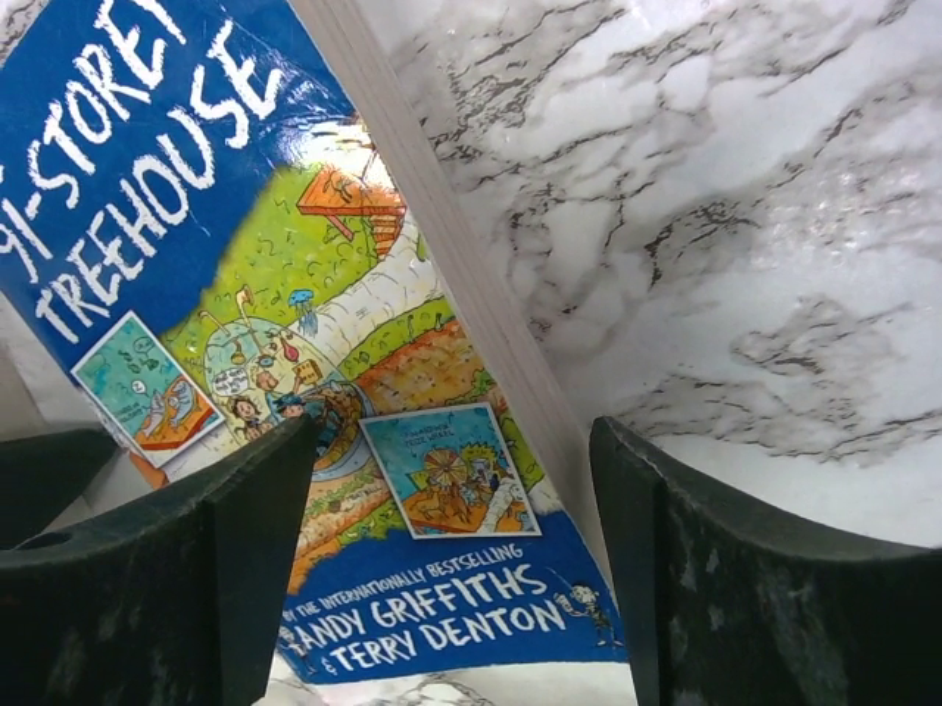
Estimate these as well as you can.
After going 59 mm forward, am I still short of the book located at x=217, y=258? (yes/no)
No.
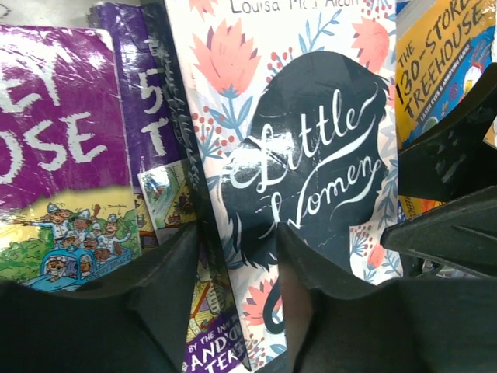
After going 75 mm forward, am I still short of the book located at x=269, y=106? (yes/no)
No.
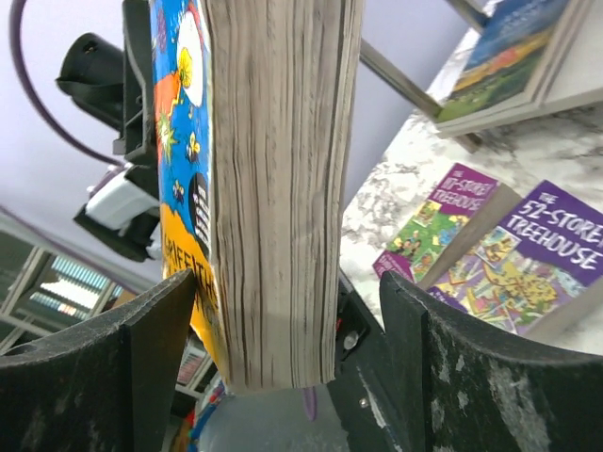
After going 47 mm forward, am I still short of the book located at x=529, y=280? (yes/no)
Yes.
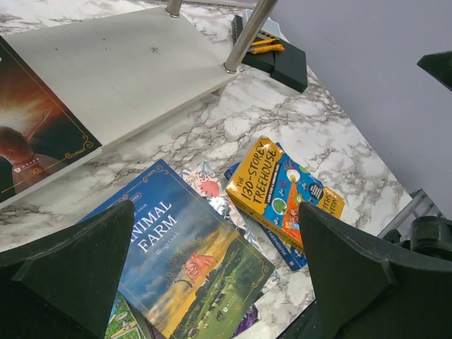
After going 60 mm forward, am I still short of the cover located at x=43, y=138? (yes/no)
Yes.
